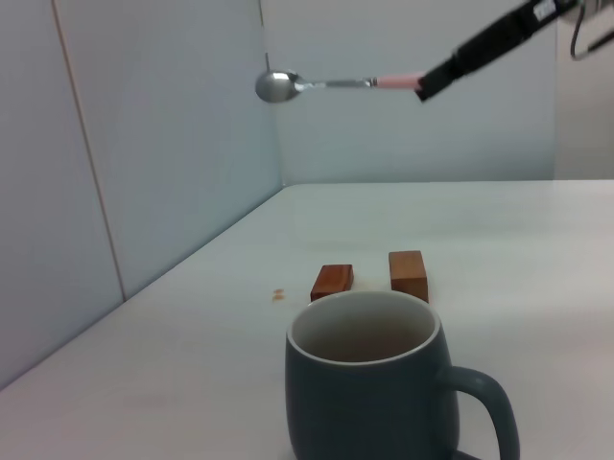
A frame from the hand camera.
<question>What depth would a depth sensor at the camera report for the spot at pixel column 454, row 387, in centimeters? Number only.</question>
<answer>27.7</answer>
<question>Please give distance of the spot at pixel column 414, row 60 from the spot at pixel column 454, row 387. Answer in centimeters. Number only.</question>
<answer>63.9</answer>
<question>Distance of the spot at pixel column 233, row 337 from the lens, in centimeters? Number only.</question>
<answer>49.3</answer>
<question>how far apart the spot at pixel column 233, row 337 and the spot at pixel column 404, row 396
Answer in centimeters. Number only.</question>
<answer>24.4</answer>
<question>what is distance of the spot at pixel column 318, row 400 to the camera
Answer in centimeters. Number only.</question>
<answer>28.1</answer>
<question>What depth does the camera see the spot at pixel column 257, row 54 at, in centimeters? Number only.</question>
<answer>85.4</answer>
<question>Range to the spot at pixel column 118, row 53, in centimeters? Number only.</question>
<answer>58.0</answer>
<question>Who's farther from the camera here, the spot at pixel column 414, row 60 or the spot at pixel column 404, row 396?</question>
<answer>spot at pixel column 414, row 60</answer>
